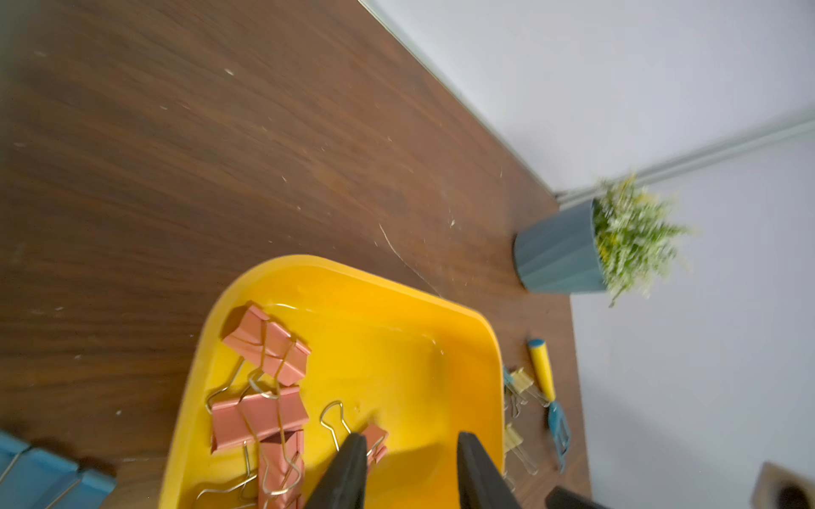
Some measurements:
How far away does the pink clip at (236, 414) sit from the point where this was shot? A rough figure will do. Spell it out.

One hundred sixty-nine millimetres

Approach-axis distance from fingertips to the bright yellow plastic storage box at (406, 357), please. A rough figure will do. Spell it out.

One hundred fifty-two millimetres

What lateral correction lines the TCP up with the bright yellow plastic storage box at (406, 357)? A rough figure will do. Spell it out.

Two millimetres left

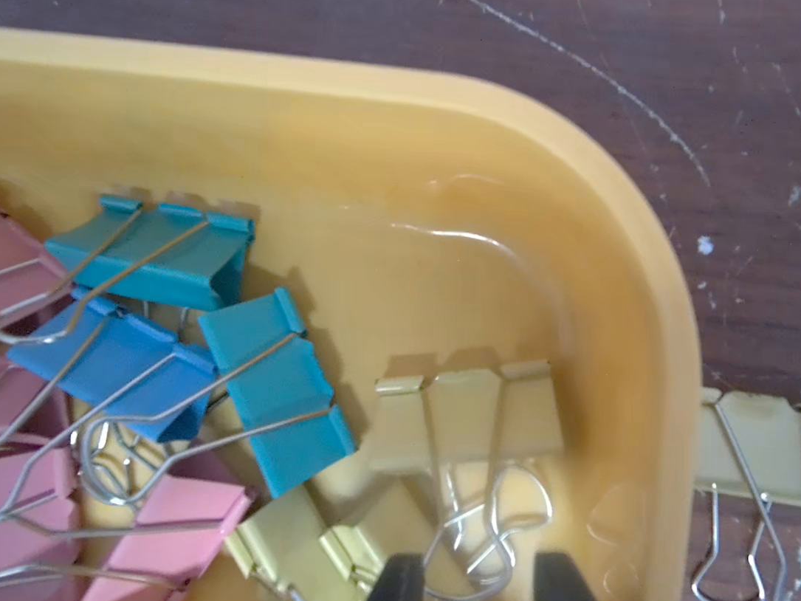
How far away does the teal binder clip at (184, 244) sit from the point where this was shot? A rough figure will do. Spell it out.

One hundred fifty-two millimetres

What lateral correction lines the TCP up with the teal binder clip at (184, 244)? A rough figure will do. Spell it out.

Eighty-four millimetres left

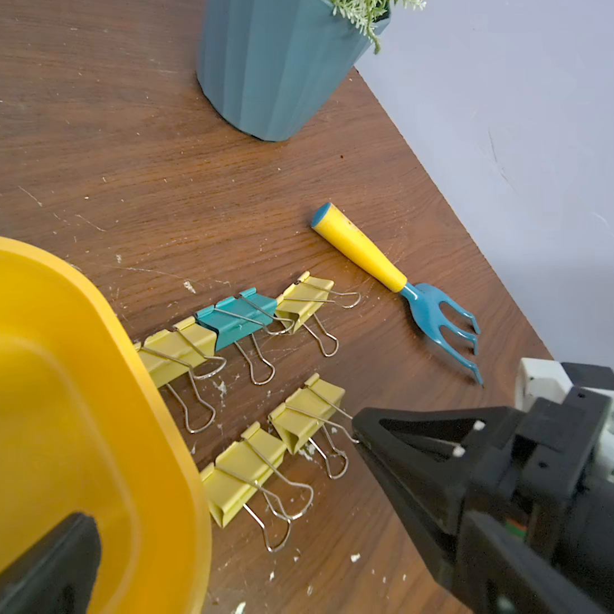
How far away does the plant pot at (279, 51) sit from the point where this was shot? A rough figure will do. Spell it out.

Two hundred sixty-five millimetres

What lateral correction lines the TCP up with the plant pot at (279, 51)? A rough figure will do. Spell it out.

Four millimetres right

